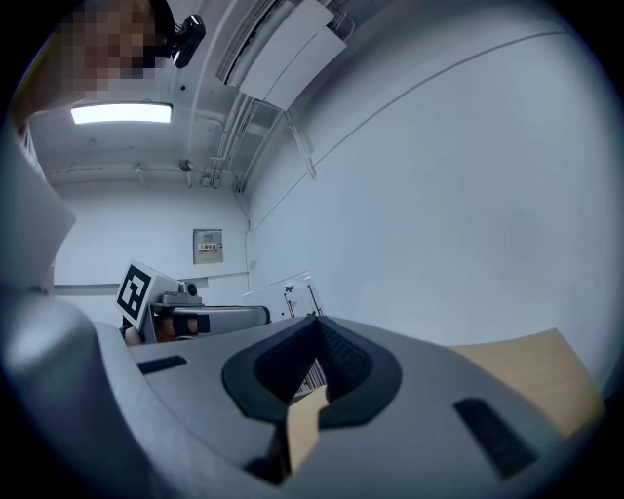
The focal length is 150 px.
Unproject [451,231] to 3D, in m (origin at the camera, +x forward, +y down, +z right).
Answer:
(0.487, -0.072, 0.578)

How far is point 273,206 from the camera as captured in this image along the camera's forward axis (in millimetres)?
1629

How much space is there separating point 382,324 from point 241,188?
278.1cm

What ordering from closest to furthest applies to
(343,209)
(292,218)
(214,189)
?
1. (343,209)
2. (292,218)
3. (214,189)

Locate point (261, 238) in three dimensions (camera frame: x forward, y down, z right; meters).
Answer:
(1.917, -0.138, -0.706)

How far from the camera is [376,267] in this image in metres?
0.770

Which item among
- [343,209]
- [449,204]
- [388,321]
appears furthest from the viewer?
[343,209]

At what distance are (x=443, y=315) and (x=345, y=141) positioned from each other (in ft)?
3.747

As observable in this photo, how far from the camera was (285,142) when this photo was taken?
1.422m

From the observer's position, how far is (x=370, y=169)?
0.751 meters

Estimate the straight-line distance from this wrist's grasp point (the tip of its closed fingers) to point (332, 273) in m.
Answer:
0.925

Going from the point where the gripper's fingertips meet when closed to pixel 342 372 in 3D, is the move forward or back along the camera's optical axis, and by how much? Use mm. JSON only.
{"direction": "back", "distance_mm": 33}

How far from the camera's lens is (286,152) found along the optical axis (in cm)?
140.8

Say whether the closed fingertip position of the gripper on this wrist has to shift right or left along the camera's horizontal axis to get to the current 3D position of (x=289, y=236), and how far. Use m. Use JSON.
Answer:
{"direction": "left", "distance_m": 0.236}

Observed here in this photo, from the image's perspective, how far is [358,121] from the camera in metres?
0.759

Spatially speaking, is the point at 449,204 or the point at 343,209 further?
the point at 343,209

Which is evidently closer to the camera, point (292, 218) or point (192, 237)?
point (292, 218)

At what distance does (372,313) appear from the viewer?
791 mm

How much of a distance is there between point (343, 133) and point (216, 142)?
1.877 m

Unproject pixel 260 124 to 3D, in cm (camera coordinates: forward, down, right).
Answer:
(147.4, -156.5, -67.3)

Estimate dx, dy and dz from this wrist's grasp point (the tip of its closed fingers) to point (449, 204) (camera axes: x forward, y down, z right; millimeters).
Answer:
(375, -241, 581)

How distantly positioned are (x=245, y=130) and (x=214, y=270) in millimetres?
1944

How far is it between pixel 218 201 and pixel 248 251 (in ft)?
3.327

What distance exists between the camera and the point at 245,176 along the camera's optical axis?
2.127 metres

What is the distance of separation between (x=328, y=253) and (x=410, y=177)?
68.8cm

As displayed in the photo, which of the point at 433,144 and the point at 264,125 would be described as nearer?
the point at 433,144

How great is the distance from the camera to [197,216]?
1.928 metres
